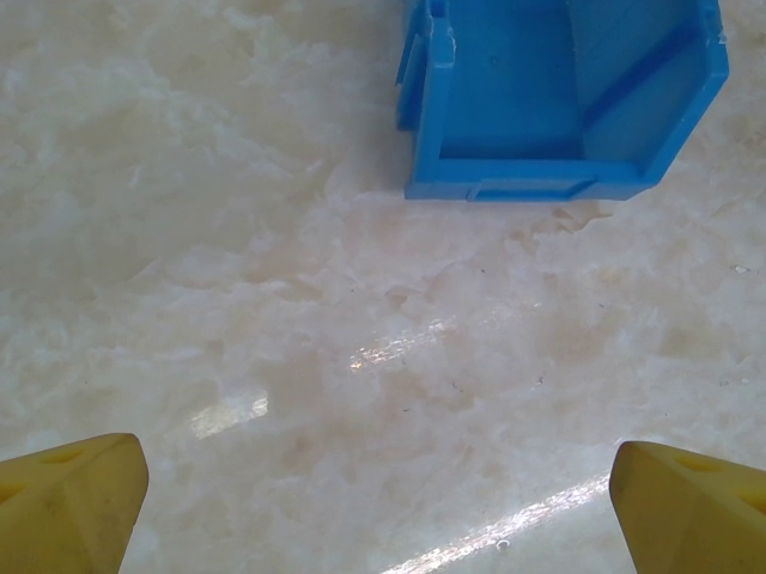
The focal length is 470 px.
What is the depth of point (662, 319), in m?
0.334
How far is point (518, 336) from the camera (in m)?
0.322
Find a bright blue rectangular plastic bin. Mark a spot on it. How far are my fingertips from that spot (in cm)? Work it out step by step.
Where the fingertips would meet: at (379, 462), depth ≈ 9.4 cm
Bright blue rectangular plastic bin: at (535, 101), depth ≈ 34.7 cm
Ahead = object depth - fingertip depth = 34.7 - 9.4 = 25.3 cm
Right of the fingertips ≈ 11.8 cm
Down from the fingertips ≈ -17.5 cm
Straight-line distance = √(ahead² + right² + down²) = √(25.3² + 11.8² + (-17.5)²) = 32.9 cm
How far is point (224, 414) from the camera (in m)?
0.296
